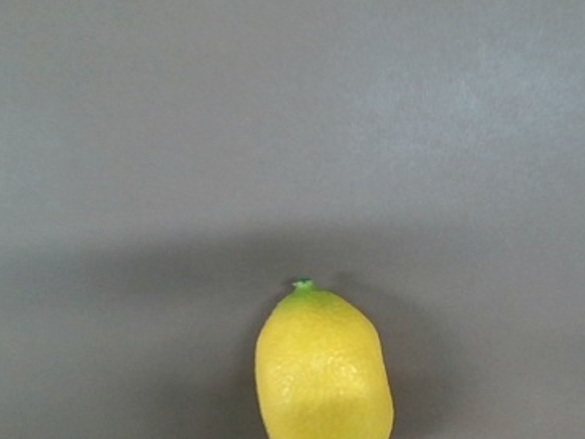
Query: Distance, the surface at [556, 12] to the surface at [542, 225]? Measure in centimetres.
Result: 10.1 cm.
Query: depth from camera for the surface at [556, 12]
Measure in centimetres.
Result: 28.2 cm.
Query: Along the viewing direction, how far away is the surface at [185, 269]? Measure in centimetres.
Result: 31.9 cm.
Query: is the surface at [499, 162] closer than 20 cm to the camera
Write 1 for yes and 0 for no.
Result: 0
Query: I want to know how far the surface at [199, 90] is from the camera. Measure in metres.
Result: 0.310 m.
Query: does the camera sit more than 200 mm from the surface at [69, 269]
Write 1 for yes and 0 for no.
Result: 1
